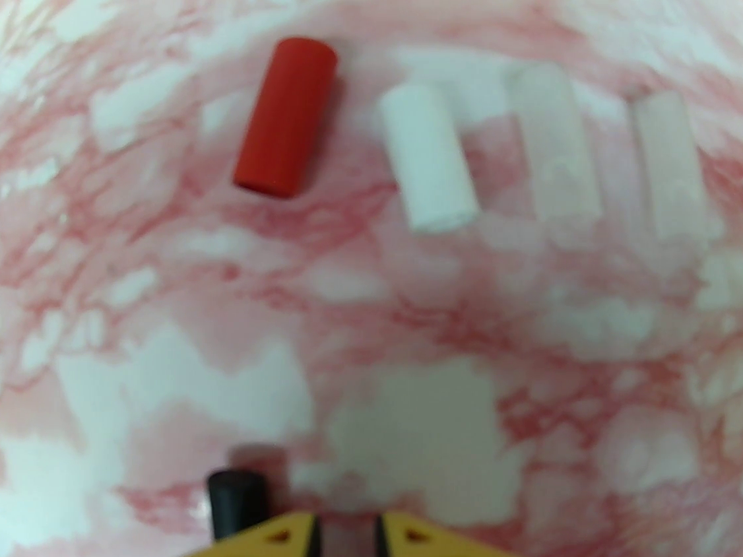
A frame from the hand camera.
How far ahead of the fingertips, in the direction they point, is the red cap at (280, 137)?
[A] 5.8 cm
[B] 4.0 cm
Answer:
B
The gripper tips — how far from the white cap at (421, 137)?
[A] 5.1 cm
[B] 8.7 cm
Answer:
B
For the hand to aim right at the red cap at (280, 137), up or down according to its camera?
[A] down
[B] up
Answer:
B
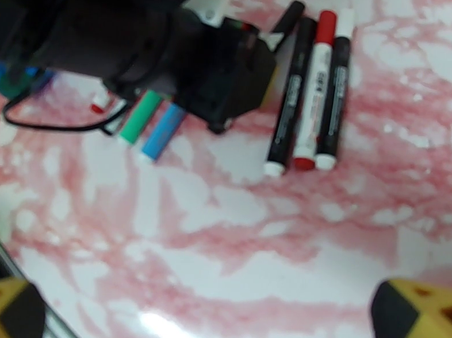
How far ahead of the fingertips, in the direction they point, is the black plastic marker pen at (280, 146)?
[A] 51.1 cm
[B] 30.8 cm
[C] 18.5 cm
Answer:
C
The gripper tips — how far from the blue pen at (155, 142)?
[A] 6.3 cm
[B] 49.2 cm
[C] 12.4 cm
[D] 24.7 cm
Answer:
D
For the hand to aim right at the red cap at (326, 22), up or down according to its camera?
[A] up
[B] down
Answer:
A
